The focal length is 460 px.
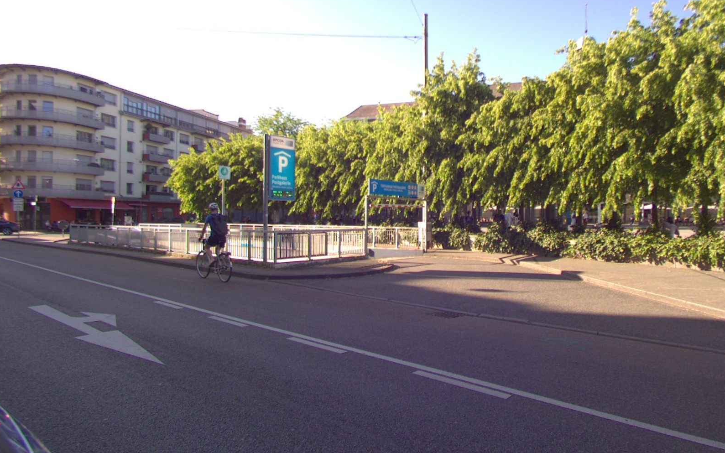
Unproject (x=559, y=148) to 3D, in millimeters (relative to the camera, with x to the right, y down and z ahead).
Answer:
(6680, -2586, 15046)

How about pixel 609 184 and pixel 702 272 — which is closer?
pixel 702 272

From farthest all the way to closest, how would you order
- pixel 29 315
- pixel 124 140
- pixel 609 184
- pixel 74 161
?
pixel 124 140
pixel 74 161
pixel 609 184
pixel 29 315

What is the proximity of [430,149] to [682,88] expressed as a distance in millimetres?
9954

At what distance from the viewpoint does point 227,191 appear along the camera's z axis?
1323 inches

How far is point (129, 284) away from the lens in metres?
11.3

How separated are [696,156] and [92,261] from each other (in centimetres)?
2010

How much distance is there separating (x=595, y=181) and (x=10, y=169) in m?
59.6

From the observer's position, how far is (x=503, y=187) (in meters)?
16.9

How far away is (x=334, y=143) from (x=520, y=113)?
13.2m

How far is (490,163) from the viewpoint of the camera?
1685cm

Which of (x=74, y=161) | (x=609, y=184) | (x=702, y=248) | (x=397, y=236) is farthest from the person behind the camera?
(x=74, y=161)

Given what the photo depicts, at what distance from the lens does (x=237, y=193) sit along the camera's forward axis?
35884 millimetres

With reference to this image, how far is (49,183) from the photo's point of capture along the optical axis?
5408 centimetres

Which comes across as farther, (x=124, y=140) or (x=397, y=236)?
(x=124, y=140)

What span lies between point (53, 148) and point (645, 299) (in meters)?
60.6

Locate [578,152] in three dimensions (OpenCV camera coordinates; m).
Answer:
(6.99, -2.32, 14.34)

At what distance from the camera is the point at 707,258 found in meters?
11.8

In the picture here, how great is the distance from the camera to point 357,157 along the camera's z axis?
2723 cm

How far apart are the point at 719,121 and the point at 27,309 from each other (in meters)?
14.4

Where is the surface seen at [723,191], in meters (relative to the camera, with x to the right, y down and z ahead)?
(9.28, -0.88, 11.28)

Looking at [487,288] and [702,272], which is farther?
[702,272]

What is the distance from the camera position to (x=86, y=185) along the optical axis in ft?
189
